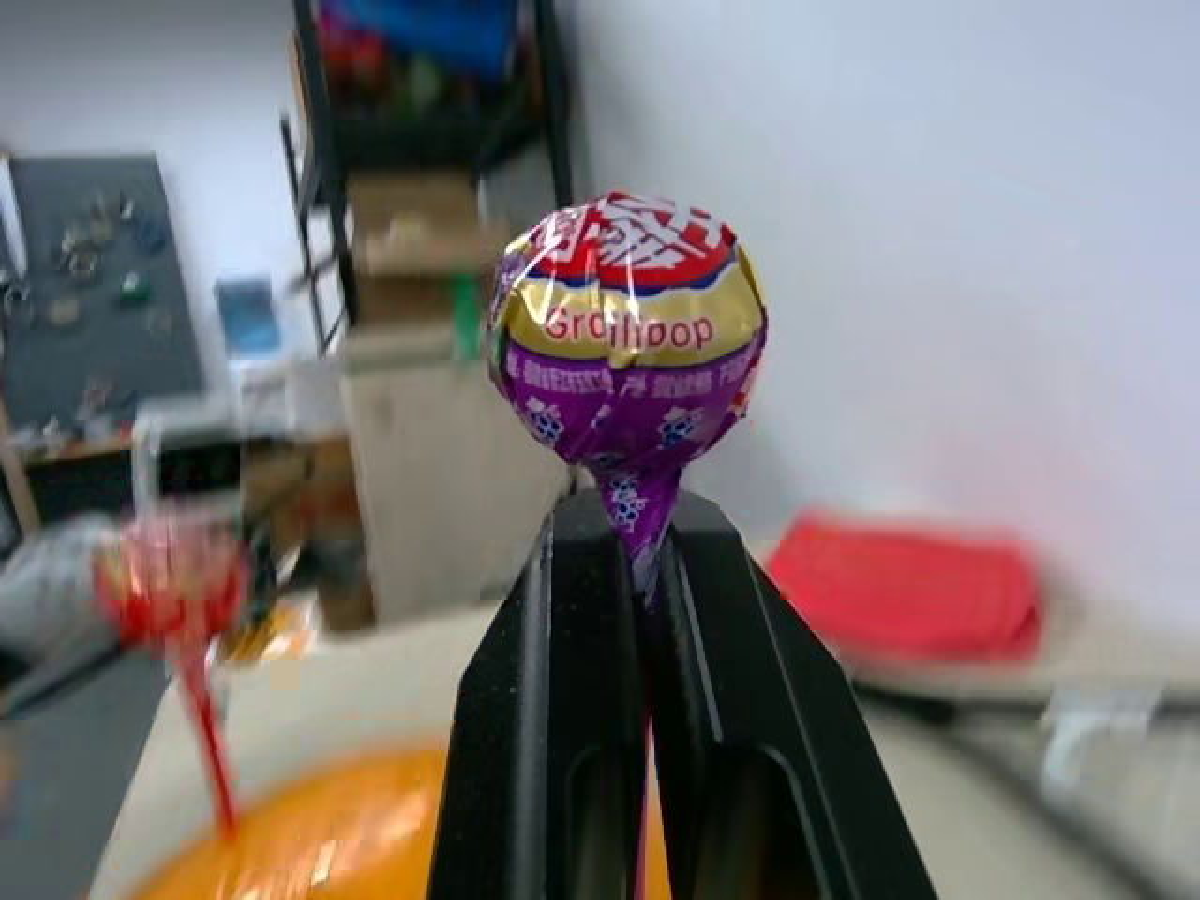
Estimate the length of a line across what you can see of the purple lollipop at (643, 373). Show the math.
True span ≈ 2.9 cm
Endpoints: (545, 443), (759, 292)
Span in pixels = √((759 − 545)² + (443 − 292)²) = 262 px
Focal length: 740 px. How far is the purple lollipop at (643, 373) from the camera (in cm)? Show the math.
Depth = focal length × true span / span in pixels = 740 × 2.9 / 262 = 8.2 cm
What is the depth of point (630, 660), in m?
0.06
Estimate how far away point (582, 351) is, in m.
0.08
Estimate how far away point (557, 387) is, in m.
0.08
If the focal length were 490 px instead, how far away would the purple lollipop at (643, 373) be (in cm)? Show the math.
Depth = focal length × true span / span in pixels = 490 × 2.9 / 262 = 5.4 cm
